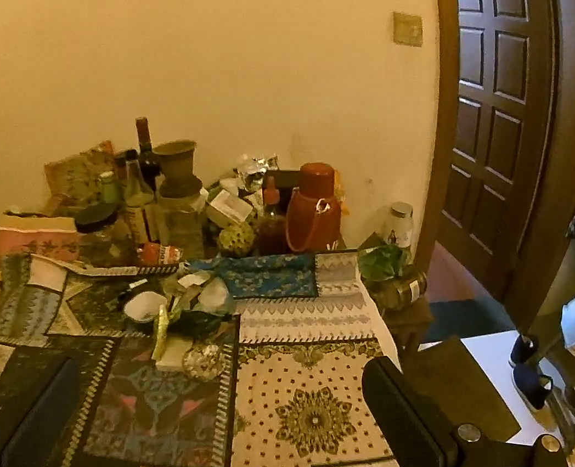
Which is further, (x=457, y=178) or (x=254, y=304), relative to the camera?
(x=457, y=178)

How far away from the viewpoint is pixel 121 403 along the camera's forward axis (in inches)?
14.73

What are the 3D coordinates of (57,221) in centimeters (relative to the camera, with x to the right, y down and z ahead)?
(-51.2, -3.9, 63.7)

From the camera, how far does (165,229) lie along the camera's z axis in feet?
2.069

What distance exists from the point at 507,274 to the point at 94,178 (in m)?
1.859

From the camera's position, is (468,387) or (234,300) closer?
(234,300)

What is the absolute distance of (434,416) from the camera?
0.081 metres

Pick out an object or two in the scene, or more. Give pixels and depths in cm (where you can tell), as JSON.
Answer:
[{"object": "dark door", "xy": [498, 118]}, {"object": "foil ball", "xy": [204, 360], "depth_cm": 42.0}]

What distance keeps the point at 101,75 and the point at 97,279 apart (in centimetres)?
52.2

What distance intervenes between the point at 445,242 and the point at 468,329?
681 mm

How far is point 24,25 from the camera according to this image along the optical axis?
0.565m

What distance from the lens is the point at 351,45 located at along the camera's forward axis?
74.5 cm

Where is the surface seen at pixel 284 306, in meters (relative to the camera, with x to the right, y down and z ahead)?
(-0.004, 0.121, 0.556)

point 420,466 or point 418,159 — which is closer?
point 420,466

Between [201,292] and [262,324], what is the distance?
0.113 m

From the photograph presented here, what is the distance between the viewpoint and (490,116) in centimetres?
143.0

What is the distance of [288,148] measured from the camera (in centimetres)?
86.6

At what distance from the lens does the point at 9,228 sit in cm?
57.6
